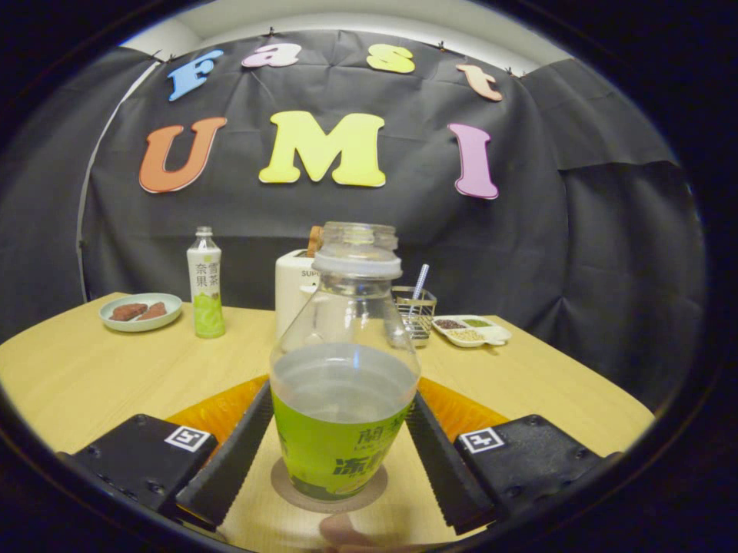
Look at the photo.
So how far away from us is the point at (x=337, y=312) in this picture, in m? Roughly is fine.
0.10

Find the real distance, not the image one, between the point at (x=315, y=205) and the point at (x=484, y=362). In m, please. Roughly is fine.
0.56

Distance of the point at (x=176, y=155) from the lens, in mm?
486

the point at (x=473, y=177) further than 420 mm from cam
yes

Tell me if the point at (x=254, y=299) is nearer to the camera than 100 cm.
yes

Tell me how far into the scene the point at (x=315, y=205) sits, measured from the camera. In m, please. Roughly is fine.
0.61

